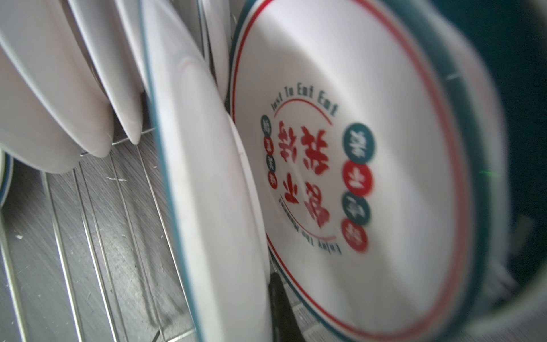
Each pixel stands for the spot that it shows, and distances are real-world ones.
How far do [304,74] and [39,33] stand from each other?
137 millimetres

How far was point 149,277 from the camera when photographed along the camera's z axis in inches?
8.30

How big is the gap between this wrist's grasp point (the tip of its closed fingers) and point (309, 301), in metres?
0.08

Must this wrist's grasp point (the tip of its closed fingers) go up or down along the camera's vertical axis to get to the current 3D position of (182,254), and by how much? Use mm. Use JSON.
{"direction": "up", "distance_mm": 27}

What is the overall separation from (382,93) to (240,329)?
0.09 m

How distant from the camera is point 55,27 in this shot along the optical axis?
0.11 meters

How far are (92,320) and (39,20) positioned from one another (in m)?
0.25

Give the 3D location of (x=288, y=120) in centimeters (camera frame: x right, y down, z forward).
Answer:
(1.8, -3.3, 12.9)

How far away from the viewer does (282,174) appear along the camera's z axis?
163 mm

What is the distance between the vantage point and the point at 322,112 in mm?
100

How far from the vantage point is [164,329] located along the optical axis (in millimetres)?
204

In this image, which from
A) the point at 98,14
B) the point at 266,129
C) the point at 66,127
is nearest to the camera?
the point at 98,14

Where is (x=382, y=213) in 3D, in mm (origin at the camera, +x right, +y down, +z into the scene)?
(55, 17, 87)

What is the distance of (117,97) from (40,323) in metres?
0.26

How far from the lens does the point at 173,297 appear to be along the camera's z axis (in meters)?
0.21

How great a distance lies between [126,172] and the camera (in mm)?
227

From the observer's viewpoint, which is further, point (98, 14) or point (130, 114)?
point (130, 114)

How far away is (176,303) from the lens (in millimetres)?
208

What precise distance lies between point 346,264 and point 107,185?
25.9 cm

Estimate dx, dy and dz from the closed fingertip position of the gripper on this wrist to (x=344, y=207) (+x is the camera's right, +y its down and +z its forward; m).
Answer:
(0.047, -0.032, 0.013)

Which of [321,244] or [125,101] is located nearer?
[125,101]

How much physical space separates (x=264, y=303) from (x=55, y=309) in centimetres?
27.4

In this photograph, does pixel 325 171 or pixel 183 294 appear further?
pixel 183 294

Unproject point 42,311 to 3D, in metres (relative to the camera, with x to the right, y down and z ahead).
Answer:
(-0.234, 0.138, 0.203)

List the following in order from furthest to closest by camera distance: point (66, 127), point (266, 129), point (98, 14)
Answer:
point (266, 129) → point (66, 127) → point (98, 14)

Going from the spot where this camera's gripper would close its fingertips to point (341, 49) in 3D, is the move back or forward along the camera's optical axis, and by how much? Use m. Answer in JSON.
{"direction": "back", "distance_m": 0.020}

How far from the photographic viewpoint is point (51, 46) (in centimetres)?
10.3
